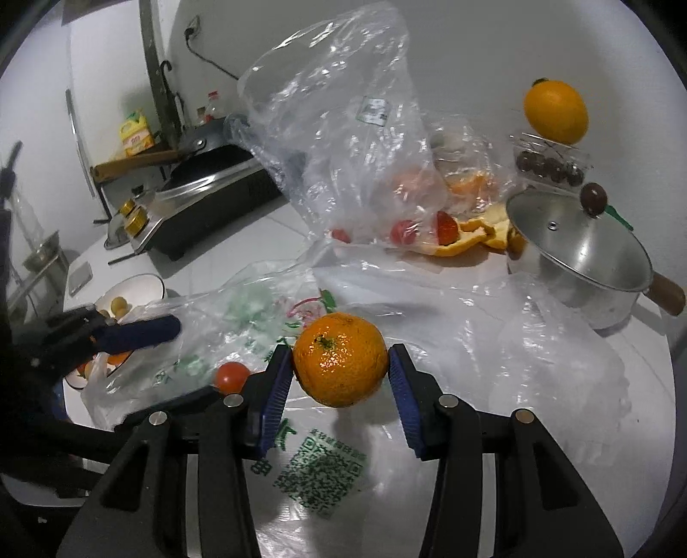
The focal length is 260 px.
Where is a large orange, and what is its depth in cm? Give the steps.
Pixel: (339, 353)
Edge pixels: (300, 383), (380, 334)
Size in pixels = √((380 − 300)² + (383 − 334)²) = 94 px
True size ≈ 4.1 cm
Depth = focal length × true size / size in pixels = 260 × 4.1 / 94 = 11.3 cm
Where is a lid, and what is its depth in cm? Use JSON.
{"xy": [559, 241], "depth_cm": 15.0}
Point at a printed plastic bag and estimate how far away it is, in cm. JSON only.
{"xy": [337, 132], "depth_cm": 24.1}
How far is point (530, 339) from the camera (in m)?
0.090
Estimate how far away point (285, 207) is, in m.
0.422
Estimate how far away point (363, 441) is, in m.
0.137
